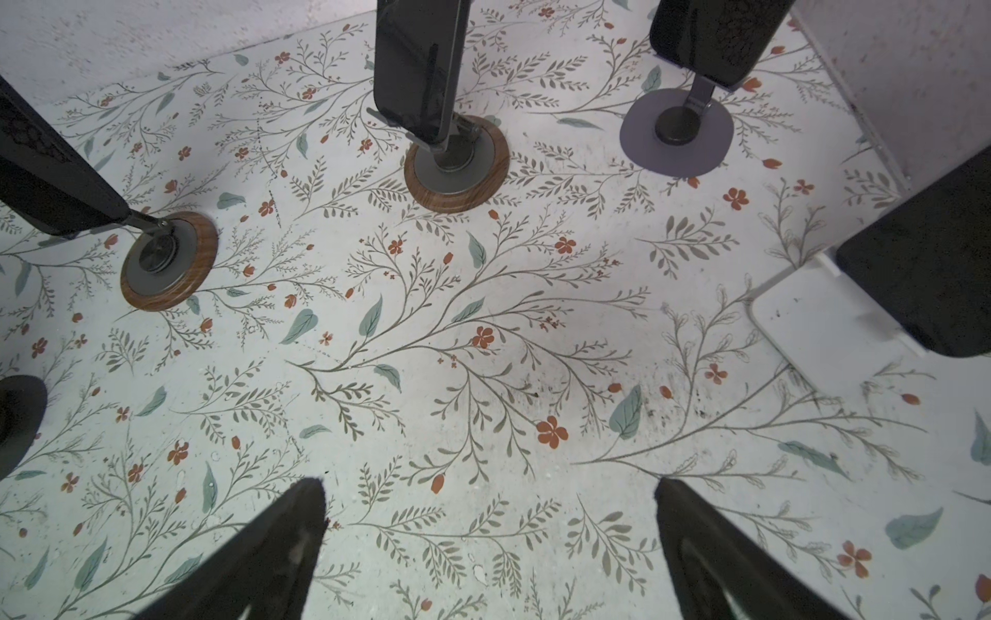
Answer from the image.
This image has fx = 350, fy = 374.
in-hand camera vertical offset from the gripper axis to the dark phone at [714, 37] (m)	up 0.127
claw alignment to the phone stand at [676, 132] (m)	right 0.148 / up 0.076
TCP to the phone stand at [676, 132] along tool axis (m)	0.236
left/right shift for the dark phone at [714, 37] (m)	right 0.138
the white stand at [837, 337] left/right of gripper	right
remaining stroke from the fingertips to the white stand at [837, 337] (m)	0.114
